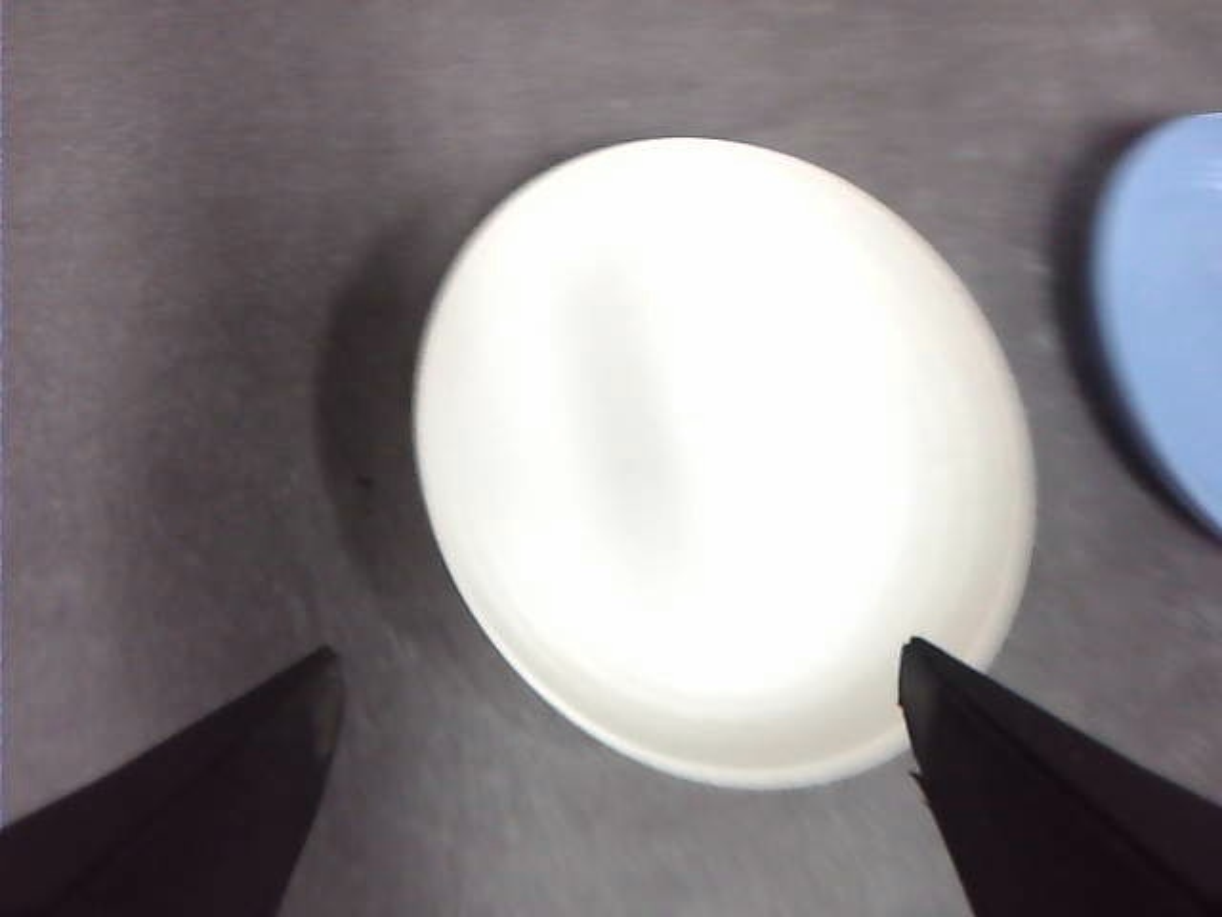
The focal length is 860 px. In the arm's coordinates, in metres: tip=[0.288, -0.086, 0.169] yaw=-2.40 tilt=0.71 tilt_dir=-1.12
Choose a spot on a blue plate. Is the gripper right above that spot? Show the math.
Blue plate: at (1156, 272)
Where the gripper would land: (511, 711)
Error right in the picture ≈ 0.257 m
Error up in the picture ≈ 0.174 m
Picture right, in the arm's axes = (cos(yaw), sin(yaw)) = (cos(-2.40), sin(-2.40)) = (-0.737, -0.675)
Picture up, in the arm's axes = (-sin(yaw), cos(yaw)) = (0.675, -0.737)
Move = error right * picture right + error up * picture up = 0.257 * (-0.737, -0.675) + 0.174 * (0.675, -0.737) = (-0.072, -0.302) m
Target = tip + move = (0.288, -0.086) + (-0.072, -0.302) = (0.216, -0.388) m
Distance to move = sqrt((-0.072)^2 + (-0.302)^2) = 0.310 m
Lined up (within 0.02 m)? 0.310 >= 0.02, so no
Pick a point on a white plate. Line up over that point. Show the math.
White plate: at (722, 449)
Where the gripper would land: (511, 711)
Error right in the picture ≈ 0.067 m
Error up in the picture ≈ 0.084 m
Picture right, in the arm's axes = (cos(yaw), sin(yaw)) = (cos(-2.40), sin(-2.40)) = (-0.737, -0.675)
Picture up, in the arm's axes = (-sin(yaw), cos(yaw)) = (0.675, -0.737)
Move = error right * picture right + error up * picture up = 0.067 * (-0.737, -0.675) + 0.084 * (0.675, -0.737) = (0.007, -0.107) m
Target = tip + move = (0.288, -0.086) + (0.007, -0.107) = (0.295, -0.193) m
Distance to move = sqrt(0.007^2 + (-0.107)^2) = 0.107 m
Already lined up (within 0.02 m)? 0.107 >= 0.02, so no
